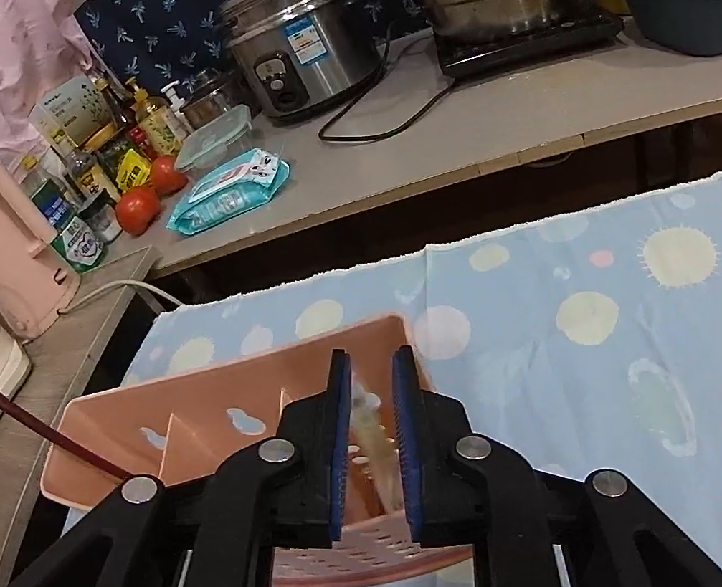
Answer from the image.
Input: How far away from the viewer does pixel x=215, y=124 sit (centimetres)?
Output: 76 centimetres
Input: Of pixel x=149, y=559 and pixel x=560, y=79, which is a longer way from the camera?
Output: pixel x=560, y=79
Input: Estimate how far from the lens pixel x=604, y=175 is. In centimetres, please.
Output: 52 centimetres
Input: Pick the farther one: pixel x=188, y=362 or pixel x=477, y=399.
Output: pixel x=188, y=362
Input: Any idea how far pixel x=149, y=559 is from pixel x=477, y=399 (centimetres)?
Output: 25 centimetres
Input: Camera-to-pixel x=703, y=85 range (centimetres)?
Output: 35 centimetres
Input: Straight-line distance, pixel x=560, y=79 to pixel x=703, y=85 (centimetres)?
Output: 19 centimetres
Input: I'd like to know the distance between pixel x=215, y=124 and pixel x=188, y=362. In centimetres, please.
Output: 52 centimetres
